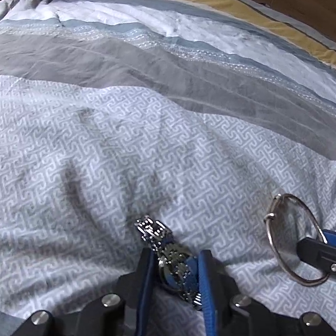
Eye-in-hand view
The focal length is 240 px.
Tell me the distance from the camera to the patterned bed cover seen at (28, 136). 13.1 cm.
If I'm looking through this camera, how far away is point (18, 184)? 10.6 cm.
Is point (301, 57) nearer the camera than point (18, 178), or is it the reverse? Point (18, 178).
